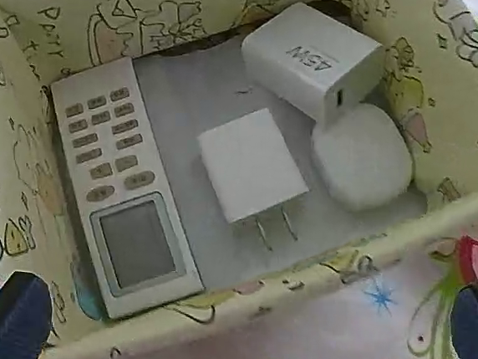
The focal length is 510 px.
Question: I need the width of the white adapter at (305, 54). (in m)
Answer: 0.063

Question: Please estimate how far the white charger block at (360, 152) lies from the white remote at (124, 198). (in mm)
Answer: 114

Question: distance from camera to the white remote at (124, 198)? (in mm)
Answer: 227

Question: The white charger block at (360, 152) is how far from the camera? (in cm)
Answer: 24.5

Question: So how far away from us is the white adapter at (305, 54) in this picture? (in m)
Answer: 0.241

